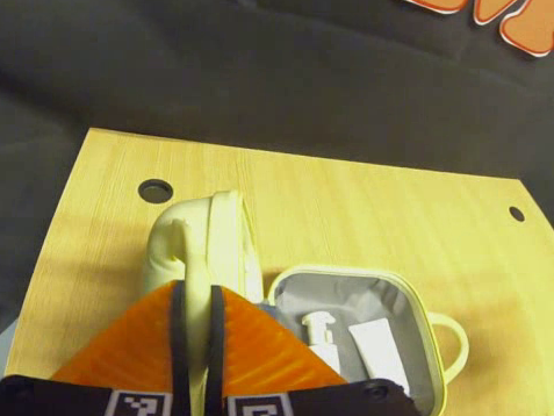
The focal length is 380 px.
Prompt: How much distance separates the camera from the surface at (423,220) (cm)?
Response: 77.6 centimeters

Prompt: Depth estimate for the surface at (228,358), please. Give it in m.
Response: 0.101 meters

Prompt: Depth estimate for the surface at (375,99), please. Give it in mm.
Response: 610 millimeters

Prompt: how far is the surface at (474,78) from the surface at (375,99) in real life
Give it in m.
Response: 0.190 meters

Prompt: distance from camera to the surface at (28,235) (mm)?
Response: 750 millimeters

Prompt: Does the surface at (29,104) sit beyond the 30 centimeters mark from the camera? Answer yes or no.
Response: yes

